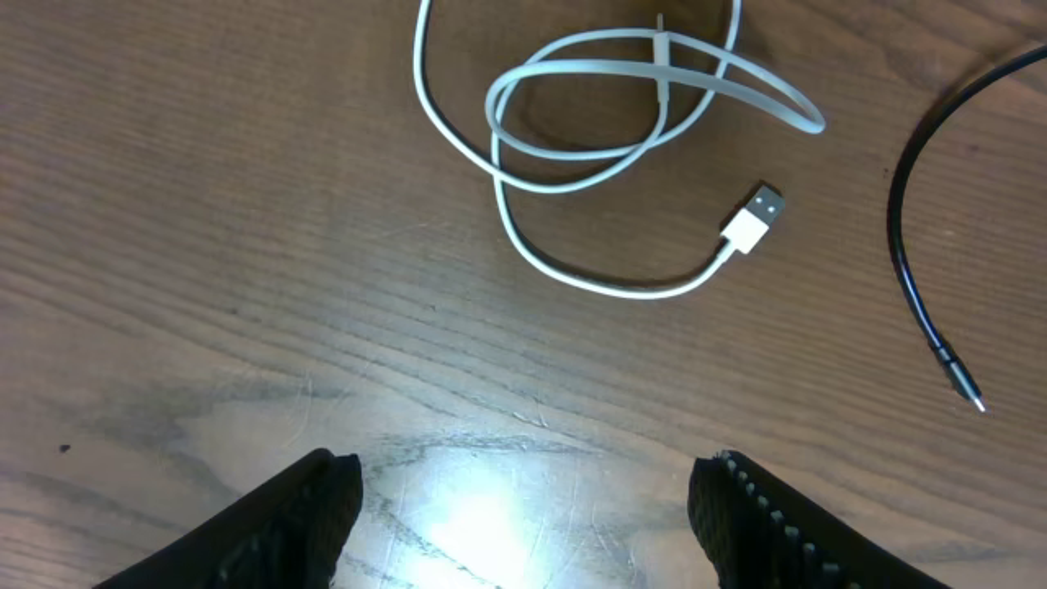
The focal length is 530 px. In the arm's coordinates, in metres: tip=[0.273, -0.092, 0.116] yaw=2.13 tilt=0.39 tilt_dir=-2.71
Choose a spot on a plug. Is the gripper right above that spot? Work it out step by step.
Plug: pixel (746, 228)
Where the gripper would land: (509, 354)
Error right in the image ~ 0.094 m
Error up in the image ~ 0.053 m
Image right, in the arm's axes = (cos(yaw), sin(yaw)) = (cos(2.13), sin(2.13)) = (-0.531, 0.848)
Image up, in the arm's axes = (-sin(yaw), cos(yaw)) = (-0.848, -0.531)
Move = error right * image right + error up * image up = 0.094 * (-0.531, 0.848) + 0.053 * (-0.848, -0.531) = (-0.095, 0.052) m
New position = tip + move = (0.273, -0.092) + (-0.095, 0.052) = (0.178, -0.040) m
Length of the move = sqrt((-0.095)**2 + 0.052**2) = 0.108 m
Lined up (within 0.02 m)? 0.108 >= 0.02, so no
